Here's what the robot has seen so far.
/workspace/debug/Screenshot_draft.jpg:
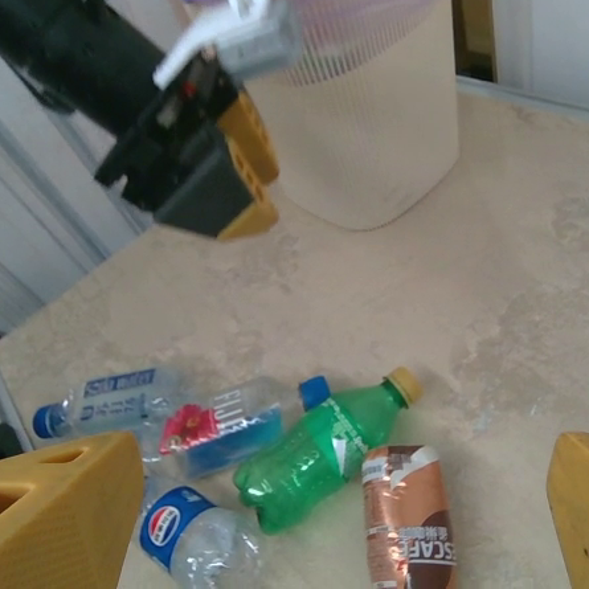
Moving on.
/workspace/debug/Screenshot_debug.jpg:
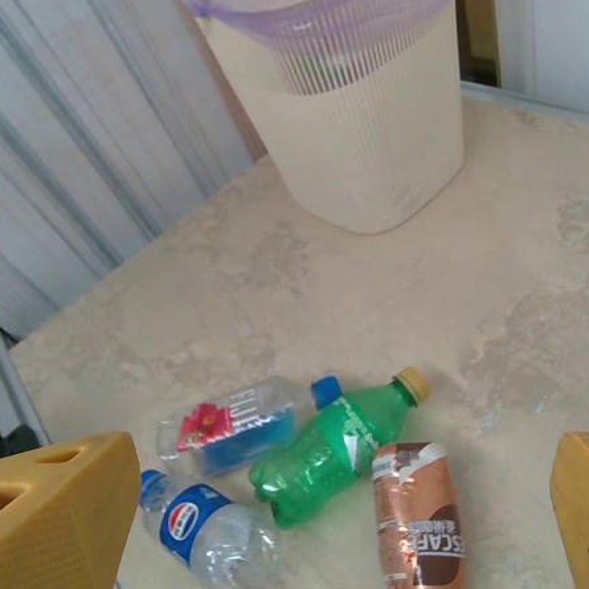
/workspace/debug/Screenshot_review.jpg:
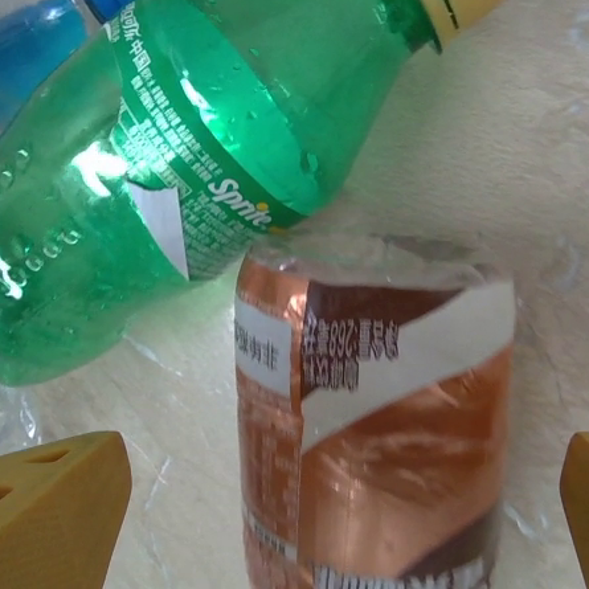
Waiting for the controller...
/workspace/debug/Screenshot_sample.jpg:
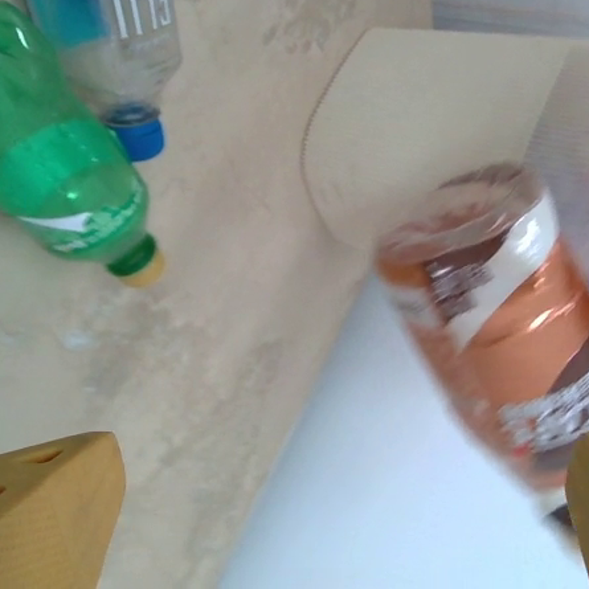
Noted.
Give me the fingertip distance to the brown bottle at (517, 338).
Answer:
0.073m
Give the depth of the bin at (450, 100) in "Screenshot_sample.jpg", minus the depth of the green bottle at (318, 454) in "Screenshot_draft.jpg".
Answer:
0.065m
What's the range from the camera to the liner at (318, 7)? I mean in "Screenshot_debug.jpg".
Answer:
0.421m
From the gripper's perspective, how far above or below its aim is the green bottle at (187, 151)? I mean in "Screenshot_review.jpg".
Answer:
up by 0.048m
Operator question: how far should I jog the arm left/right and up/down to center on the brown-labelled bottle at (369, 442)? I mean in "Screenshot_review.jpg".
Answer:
right by 0.004m / up by 0.008m
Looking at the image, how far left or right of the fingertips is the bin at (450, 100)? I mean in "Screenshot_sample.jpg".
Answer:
right by 0.089m
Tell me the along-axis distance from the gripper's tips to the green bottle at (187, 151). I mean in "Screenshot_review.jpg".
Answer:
0.028m
